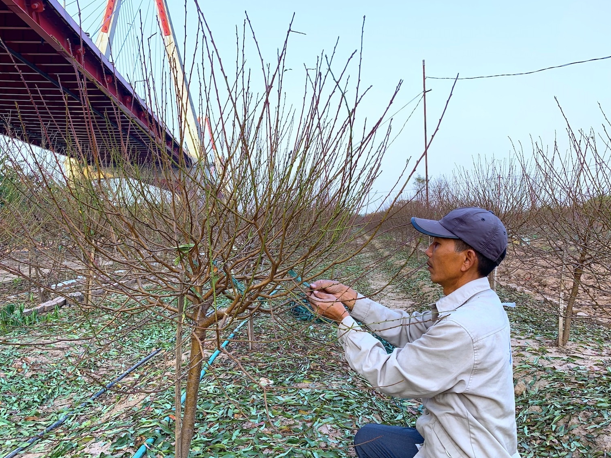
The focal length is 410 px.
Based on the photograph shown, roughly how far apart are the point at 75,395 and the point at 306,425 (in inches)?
92.6

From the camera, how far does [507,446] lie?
5.01ft

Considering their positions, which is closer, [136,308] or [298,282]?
[298,282]

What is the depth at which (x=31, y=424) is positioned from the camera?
3211 mm

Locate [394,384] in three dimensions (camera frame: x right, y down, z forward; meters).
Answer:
(0.34, 0.59, 1.54)

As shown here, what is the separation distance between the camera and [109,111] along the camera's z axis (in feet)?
26.3

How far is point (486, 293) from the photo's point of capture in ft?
5.46

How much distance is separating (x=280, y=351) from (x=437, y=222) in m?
1.18

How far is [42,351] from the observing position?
4746 mm

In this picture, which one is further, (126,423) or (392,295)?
(392,295)

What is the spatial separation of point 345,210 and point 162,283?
1.16m

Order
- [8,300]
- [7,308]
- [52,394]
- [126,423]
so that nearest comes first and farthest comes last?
[126,423], [52,394], [7,308], [8,300]

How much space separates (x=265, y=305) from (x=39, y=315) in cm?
330

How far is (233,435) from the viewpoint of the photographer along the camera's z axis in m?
2.57

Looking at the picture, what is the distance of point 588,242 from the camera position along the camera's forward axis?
445cm

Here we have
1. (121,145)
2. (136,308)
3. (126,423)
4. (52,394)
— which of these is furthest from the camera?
(52,394)

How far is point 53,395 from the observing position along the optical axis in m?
3.77

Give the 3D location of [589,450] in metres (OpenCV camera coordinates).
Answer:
(1.93, 1.51, 2.78)

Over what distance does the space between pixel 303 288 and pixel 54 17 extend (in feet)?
20.0

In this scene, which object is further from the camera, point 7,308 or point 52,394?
point 7,308

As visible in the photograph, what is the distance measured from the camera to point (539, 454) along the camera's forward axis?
286 centimetres

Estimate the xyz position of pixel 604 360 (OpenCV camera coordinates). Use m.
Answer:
(3.18, 1.41, 4.38)

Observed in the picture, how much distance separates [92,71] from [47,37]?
162 cm
